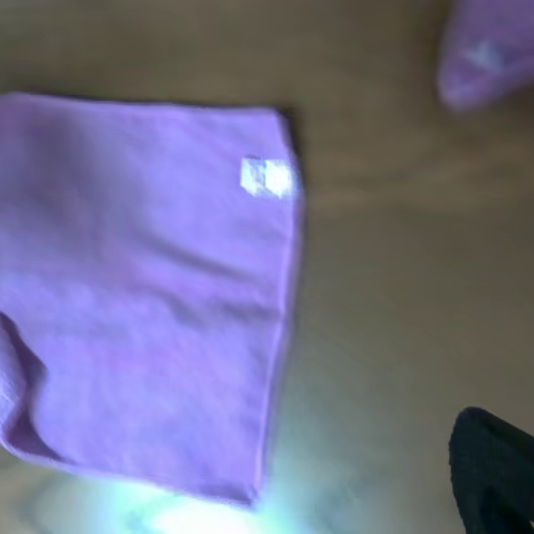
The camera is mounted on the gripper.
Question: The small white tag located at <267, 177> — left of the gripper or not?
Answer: no

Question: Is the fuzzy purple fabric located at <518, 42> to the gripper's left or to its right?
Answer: right

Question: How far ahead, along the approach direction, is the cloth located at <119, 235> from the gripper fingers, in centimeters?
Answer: ~28.3 centimeters

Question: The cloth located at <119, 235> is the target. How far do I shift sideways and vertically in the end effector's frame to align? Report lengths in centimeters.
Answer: left: 7.7 centimeters, then down: 6.5 centimeters

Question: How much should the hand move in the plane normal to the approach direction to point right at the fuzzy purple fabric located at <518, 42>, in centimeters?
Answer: right: 19.1 centimeters, then up: 7.4 centimeters

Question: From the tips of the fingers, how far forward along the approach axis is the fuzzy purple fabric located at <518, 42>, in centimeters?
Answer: ~26.4 centimeters

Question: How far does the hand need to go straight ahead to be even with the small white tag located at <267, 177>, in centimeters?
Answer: ~27.5 centimeters

